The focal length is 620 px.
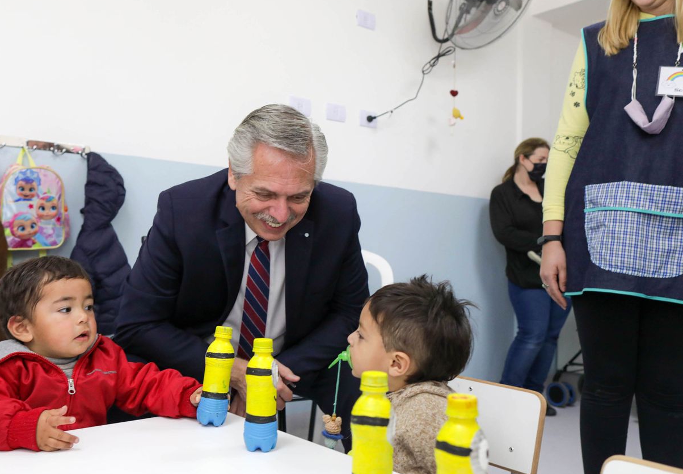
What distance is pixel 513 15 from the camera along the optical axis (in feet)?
10.7

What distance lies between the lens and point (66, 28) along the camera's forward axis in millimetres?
2391

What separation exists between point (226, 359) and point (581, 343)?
79 centimetres

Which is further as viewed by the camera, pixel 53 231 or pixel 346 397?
pixel 53 231

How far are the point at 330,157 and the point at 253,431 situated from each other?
2.37m

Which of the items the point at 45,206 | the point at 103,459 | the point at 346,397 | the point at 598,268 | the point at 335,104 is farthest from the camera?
the point at 335,104

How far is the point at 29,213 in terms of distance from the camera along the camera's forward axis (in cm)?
221

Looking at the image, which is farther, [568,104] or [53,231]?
[53,231]

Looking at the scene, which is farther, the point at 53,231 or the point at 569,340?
the point at 569,340

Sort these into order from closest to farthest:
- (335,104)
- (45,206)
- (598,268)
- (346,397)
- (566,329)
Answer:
(598,268)
(346,397)
(45,206)
(335,104)
(566,329)

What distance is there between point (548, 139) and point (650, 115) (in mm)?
3273

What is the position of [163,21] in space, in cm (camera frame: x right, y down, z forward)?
(-74, -90, 262)

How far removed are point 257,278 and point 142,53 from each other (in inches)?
58.9

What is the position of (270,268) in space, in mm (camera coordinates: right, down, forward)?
(-170, 75, 1516)

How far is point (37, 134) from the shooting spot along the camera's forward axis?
7.66ft

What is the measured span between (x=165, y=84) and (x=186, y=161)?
328 millimetres

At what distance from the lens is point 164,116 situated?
2631mm

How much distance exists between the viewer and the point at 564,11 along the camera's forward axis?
159 inches

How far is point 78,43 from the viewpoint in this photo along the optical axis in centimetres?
242

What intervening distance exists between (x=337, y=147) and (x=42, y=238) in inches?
58.5

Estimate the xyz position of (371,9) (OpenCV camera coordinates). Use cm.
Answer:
(16, -123, 335)

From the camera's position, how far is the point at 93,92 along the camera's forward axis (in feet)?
8.05

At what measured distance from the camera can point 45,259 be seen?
1370mm
